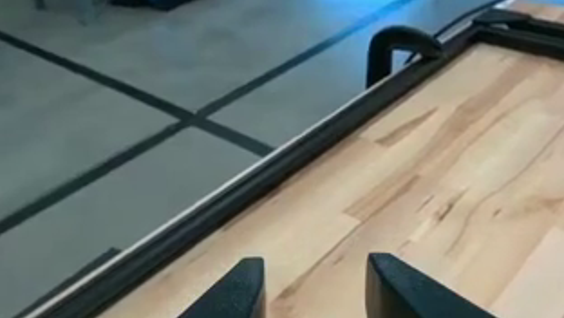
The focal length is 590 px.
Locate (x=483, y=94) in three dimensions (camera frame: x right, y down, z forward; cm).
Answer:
(23.8, -7.6, 70.6)

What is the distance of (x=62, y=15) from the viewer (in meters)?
3.595

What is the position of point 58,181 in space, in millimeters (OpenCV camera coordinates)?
(-818, 83, 2108)

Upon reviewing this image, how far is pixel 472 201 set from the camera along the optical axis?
542 mm

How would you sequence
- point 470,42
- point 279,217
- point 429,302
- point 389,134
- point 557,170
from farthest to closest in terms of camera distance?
point 470,42 → point 389,134 → point 557,170 → point 279,217 → point 429,302

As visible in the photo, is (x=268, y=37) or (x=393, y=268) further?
(x=268, y=37)

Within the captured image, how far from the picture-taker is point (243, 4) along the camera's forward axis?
3518 mm

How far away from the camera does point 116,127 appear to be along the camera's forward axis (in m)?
2.402

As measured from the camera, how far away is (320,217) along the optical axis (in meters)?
0.534

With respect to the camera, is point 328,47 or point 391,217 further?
point 328,47

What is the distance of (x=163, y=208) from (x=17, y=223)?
0.494m

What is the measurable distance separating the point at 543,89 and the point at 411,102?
15.9 centimetres

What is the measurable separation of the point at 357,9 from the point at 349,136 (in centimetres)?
279.6

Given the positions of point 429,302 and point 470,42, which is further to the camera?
point 470,42

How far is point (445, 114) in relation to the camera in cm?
67.2

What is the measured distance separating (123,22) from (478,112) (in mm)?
3054

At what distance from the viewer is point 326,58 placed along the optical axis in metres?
2.824

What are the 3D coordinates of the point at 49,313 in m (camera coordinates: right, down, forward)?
(-0.179, 0.119, 0.439)

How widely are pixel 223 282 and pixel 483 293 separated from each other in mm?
401

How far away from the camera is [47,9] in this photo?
146.02 inches

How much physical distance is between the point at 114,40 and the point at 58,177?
51.27 inches

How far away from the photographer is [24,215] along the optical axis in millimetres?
1941

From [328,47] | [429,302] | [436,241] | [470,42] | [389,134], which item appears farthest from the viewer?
[328,47]
